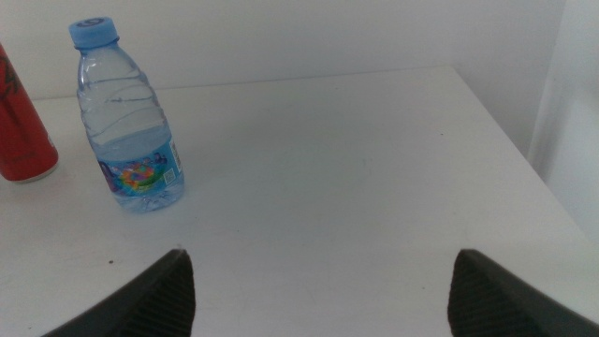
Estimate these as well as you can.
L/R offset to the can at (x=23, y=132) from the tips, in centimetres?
28.0 to the left
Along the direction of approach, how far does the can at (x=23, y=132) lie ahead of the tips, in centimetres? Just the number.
30.3
